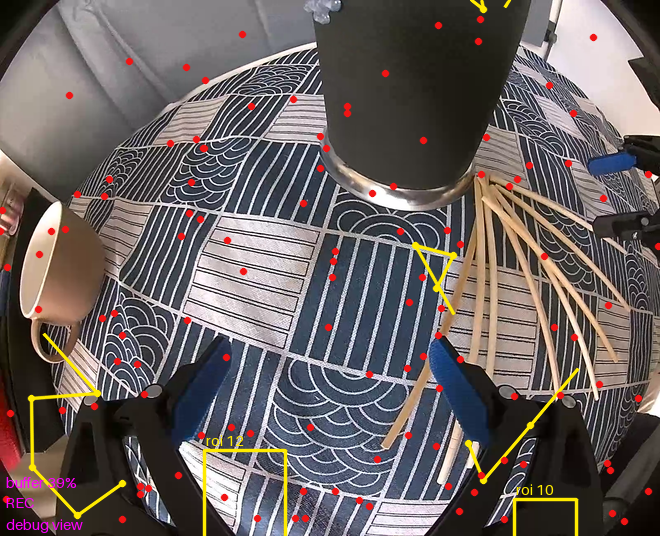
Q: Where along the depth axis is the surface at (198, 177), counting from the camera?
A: About 0.182 m.
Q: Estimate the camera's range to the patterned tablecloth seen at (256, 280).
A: It's about 0.148 m away.
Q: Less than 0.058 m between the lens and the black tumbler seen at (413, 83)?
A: no
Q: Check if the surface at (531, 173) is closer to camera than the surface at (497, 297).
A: no
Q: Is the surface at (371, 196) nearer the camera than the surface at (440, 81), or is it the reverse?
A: The surface at (440, 81) is nearer.
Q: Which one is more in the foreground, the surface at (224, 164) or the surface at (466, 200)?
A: The surface at (466, 200) is nearer.
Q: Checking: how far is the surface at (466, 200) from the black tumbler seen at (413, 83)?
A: Straight line: 0.100 m.
